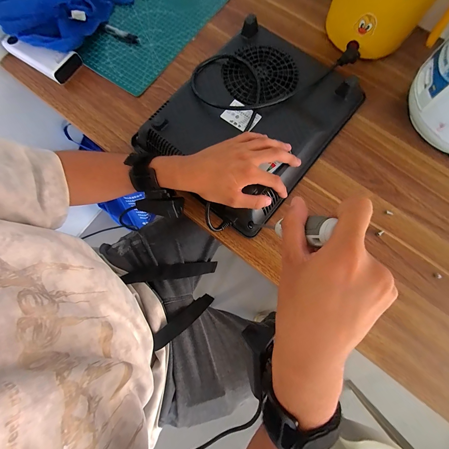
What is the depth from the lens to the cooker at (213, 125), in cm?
36.9
